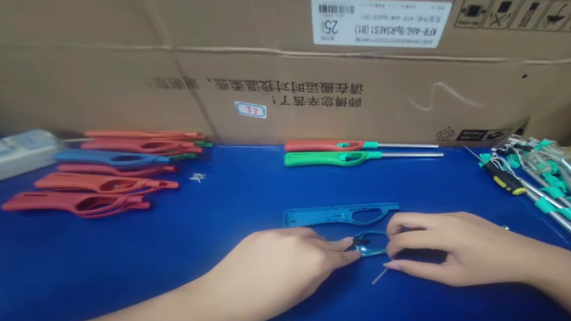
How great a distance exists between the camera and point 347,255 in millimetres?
211

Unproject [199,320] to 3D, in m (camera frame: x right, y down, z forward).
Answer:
(-0.058, 0.141, 0.157)

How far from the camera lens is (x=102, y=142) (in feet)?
1.439

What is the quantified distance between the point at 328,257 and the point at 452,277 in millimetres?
118

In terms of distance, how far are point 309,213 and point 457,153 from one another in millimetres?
300

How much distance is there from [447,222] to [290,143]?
0.977 ft

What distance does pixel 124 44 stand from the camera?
15.29 inches

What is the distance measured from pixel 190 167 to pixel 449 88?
40.5 centimetres

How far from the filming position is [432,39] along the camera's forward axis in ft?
0.968

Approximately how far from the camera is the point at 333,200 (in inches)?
12.54

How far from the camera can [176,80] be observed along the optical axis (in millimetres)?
404

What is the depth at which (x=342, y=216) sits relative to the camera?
0.294m

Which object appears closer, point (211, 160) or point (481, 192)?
point (481, 192)

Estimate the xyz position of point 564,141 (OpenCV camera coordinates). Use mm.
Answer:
(522, -59, 383)

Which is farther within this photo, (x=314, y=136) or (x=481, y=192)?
(x=314, y=136)

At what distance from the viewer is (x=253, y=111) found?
41.8cm

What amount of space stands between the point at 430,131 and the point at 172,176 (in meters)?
0.412

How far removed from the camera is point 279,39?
33.3 centimetres

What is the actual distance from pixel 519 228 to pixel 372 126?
0.290 m

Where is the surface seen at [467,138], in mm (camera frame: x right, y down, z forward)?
(315, -57, 392)
